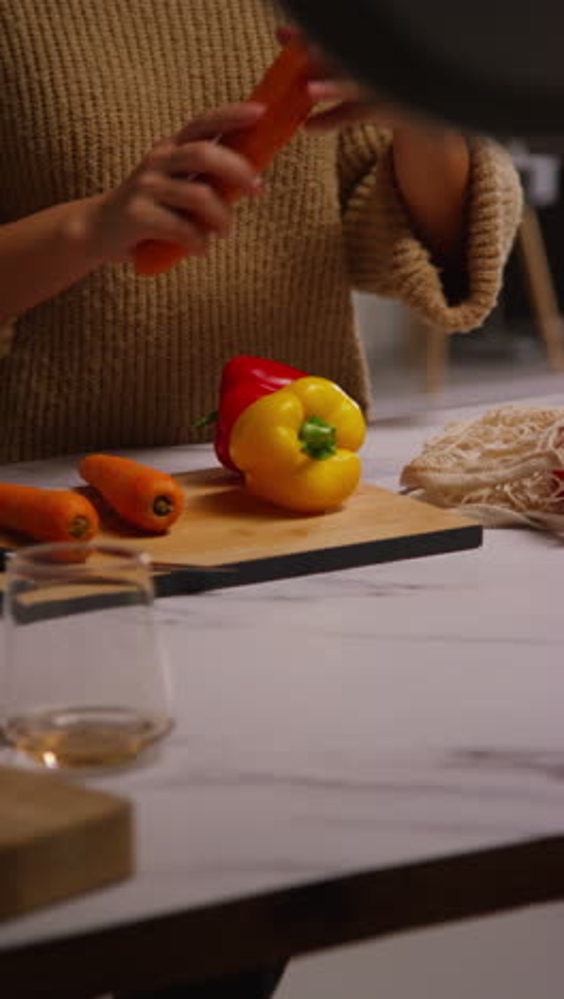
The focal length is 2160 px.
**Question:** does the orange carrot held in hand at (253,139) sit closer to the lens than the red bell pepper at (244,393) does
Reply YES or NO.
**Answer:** YES.

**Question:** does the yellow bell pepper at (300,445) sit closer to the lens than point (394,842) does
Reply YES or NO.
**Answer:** NO.

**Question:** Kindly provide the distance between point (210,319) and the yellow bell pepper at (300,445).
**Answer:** 0.34 m.

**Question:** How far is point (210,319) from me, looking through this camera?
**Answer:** 1.78 m.

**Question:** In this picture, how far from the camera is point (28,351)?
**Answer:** 1.74 m.

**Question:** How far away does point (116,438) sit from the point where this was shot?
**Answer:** 1.76 m.

